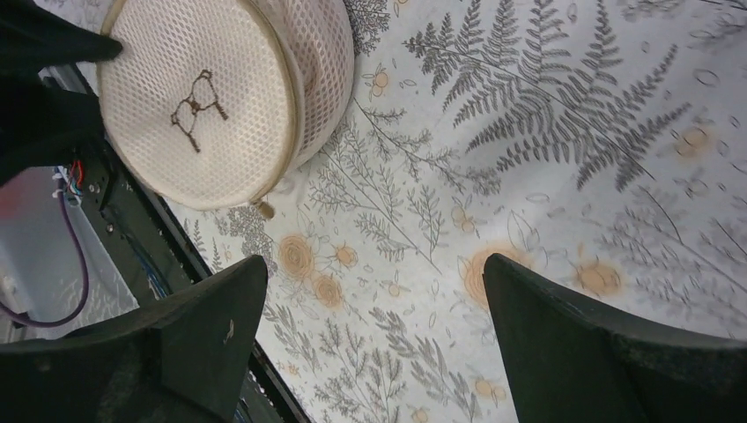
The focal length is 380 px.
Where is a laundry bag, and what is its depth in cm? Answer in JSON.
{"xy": [226, 81], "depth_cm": 24.0}
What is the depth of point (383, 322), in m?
0.292
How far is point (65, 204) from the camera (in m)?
0.559
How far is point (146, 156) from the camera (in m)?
0.278
